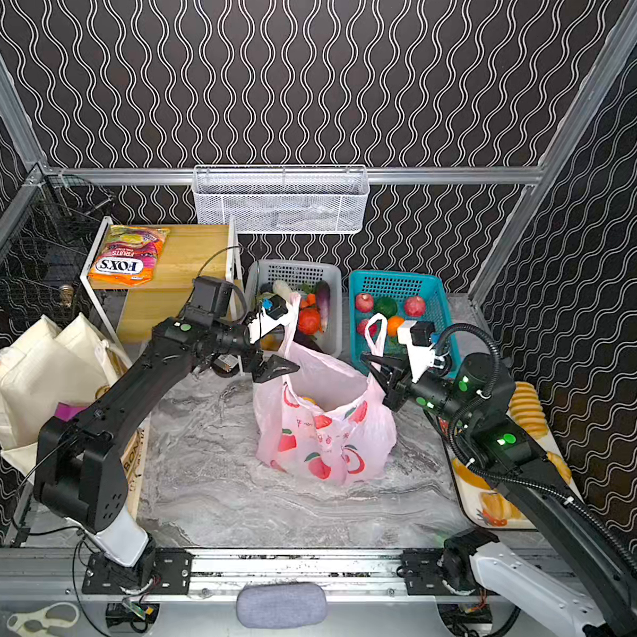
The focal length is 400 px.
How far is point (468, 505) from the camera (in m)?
0.83
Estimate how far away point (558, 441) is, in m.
0.91
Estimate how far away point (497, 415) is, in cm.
56.0
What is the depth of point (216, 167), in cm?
96.6
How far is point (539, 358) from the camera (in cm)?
97.1
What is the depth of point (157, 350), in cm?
56.8
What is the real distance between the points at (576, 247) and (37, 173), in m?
1.21
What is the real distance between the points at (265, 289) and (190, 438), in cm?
48.5
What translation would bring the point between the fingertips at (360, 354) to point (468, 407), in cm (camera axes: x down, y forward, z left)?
6.6, -15.1, -11.3
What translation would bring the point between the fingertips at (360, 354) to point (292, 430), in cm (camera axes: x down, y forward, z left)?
15.4, 8.8, 11.4
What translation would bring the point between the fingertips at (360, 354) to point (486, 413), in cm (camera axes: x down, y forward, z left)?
7.2, -15.9, -13.3
